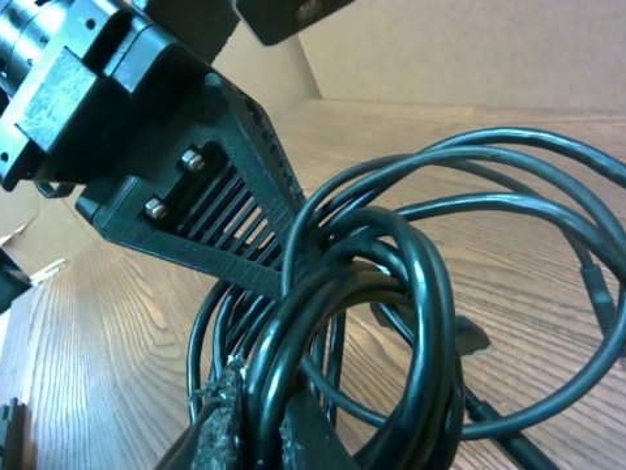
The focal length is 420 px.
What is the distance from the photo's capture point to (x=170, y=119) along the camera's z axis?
0.434ft

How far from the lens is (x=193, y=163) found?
13.4cm

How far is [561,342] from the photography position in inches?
12.37

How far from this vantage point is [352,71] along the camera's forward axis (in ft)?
2.765

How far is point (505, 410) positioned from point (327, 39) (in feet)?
2.481

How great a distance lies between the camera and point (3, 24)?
0.447 feet

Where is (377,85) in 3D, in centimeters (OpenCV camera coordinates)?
(11.9, -28.1, 80.8)

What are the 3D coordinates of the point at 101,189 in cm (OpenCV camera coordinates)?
(-7.2, -1.5, 13.8)

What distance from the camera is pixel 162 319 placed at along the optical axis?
0.541 meters

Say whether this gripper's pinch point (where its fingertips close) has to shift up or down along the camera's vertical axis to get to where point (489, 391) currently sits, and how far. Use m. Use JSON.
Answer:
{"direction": "down", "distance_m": 0.074}

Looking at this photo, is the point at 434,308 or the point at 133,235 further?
the point at 133,235

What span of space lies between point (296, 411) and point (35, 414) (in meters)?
0.564

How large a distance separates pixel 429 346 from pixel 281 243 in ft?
0.230

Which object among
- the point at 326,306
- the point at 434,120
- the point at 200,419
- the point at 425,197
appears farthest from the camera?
the point at 434,120

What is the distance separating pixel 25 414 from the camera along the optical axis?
19.44 inches

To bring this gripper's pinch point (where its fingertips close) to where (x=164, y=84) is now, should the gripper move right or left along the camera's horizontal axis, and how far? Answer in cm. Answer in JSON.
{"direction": "left", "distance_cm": 3.5}

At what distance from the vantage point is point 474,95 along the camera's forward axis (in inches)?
25.34

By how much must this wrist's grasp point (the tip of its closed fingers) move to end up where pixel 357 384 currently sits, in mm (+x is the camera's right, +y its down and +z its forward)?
(45, 87, 256)

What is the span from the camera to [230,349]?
152 mm

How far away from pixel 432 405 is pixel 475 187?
454 millimetres

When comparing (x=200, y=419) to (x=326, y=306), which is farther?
(x=326, y=306)

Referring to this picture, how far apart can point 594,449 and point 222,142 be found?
0.273 m

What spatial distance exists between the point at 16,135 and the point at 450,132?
593 millimetres

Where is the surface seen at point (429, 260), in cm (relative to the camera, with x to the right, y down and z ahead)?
(2.4, 0.5, 9.1)

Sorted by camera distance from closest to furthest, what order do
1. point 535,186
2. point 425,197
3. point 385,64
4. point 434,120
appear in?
point 535,186, point 425,197, point 434,120, point 385,64

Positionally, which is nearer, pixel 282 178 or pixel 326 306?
pixel 326 306

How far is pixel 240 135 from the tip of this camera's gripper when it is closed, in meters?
0.078
